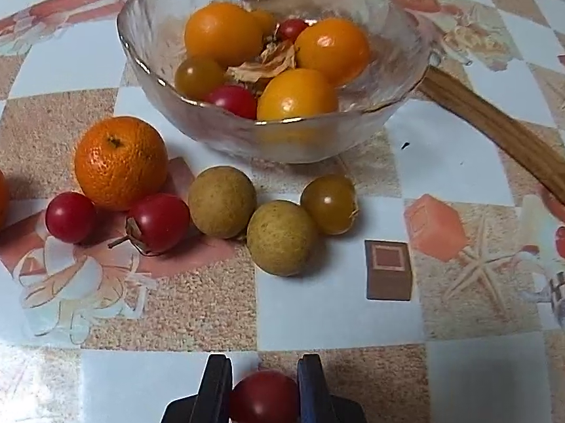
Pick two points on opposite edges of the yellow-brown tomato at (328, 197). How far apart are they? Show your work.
Real span ≈ 2.3 cm
Edges: (315, 179), (351, 228)
Span in pixels = √((351 - 315)² + (228 - 179)²) = 61 px
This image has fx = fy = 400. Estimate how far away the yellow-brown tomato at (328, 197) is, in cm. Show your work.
Depth = focal length · real span / span in pixels = 400 · 2.3 / 61 = 15.1 cm
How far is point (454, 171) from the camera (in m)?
0.180
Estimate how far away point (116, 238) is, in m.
0.154
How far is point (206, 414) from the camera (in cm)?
9.0
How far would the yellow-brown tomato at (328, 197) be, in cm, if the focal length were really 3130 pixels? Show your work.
Depth = focal length · real span / span in pixels = 3130 · 2.3 / 61 = 118.0 cm
